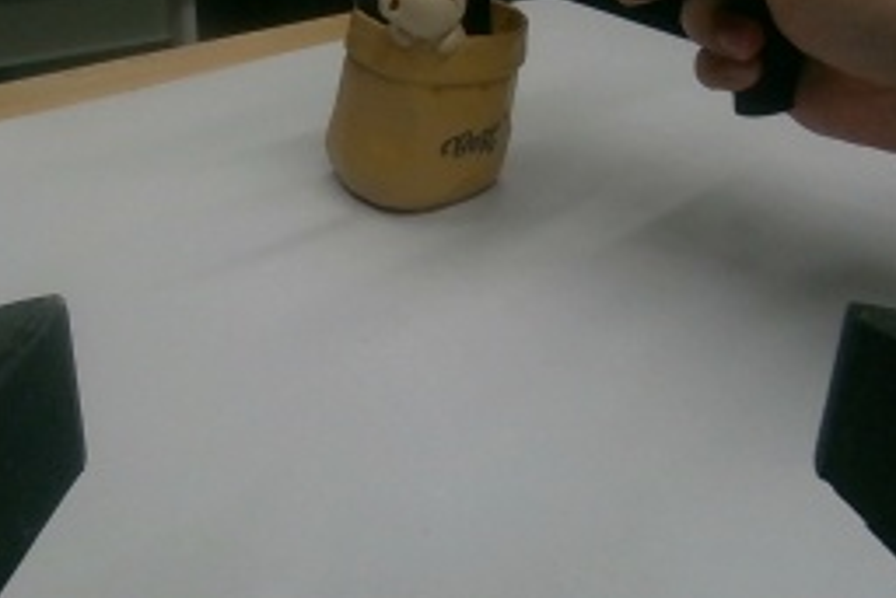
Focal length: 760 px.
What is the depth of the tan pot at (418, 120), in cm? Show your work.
Actual size ≈ 7.4 cm
Edge pixels: (339, 86), (508, 116)
Size in the image = √((508 − 339)² + (116 − 86)²) = 172 px
Depth = focal length × actual size ÷ size in the image = 760 × 7.4 ÷ 172 = 32.7 cm
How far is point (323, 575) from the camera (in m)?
0.19
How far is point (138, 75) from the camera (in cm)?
49.8
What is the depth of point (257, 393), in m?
0.24
